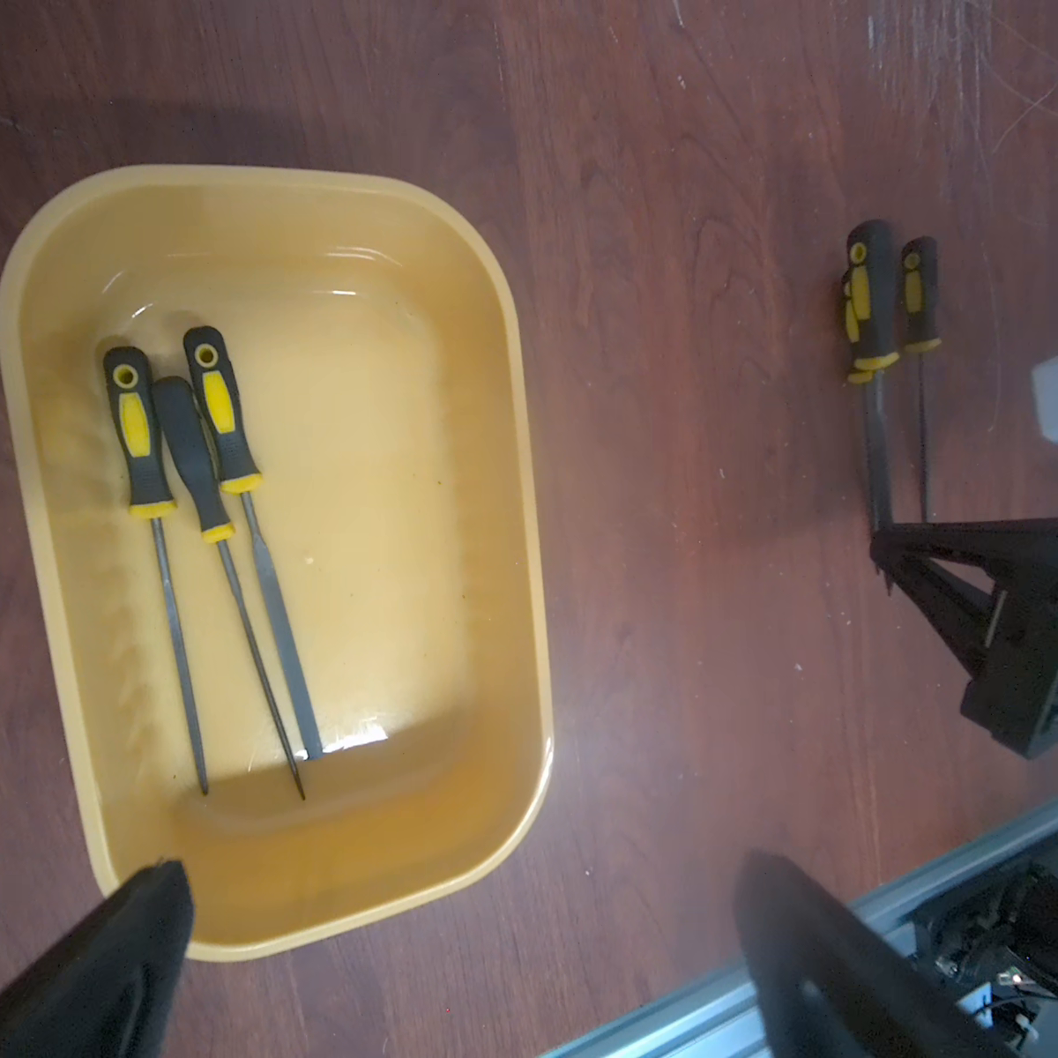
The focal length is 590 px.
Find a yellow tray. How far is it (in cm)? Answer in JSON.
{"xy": [343, 277], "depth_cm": 25.9}
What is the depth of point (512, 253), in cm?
29.0
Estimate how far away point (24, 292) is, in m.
0.18
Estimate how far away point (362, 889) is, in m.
0.23
